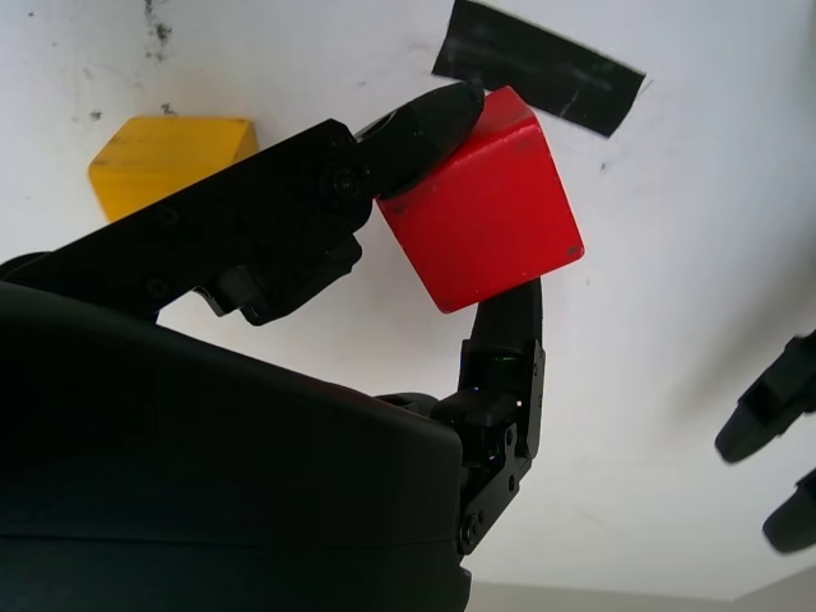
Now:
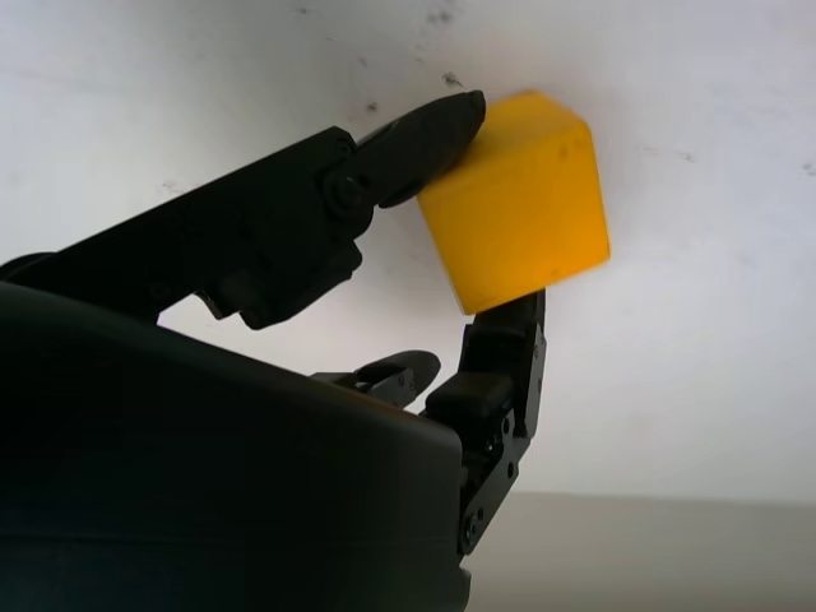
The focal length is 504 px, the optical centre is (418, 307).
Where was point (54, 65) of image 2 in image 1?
out of view
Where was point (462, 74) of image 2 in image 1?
[177, 107]
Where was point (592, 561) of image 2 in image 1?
out of view
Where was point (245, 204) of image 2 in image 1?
on the gripper
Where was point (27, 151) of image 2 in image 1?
out of view
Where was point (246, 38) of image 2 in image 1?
out of view
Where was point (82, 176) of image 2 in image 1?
out of view
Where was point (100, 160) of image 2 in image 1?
out of view
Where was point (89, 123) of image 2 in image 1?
out of view
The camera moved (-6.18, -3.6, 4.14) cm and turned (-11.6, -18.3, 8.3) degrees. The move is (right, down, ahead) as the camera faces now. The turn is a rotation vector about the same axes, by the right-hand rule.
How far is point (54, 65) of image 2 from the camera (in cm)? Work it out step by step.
Same point in image 1: out of view, so can't triangulate
Estimated depth ~ 17.4 cm
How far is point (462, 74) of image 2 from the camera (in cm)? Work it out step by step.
Same point in image 1: (177, 107)
Lens distortion: small
Corrected for the turn = (177, 107) rotated by (11.6, 18.3, -8.3) degrees = (308, 33)
Disparity in x = 308 - 462 = -154 px
Pixels from centre = 308 - 418 = -110 px
Depth = (focal length * move right - pixels from centre * move ahead) / disparity = (504 * (-6.18) - (-110) * 4.14) / (-154) = (-3114.72 - (-455.4)) / (-154) = -2659.32 / (-154) = 17.3 cm
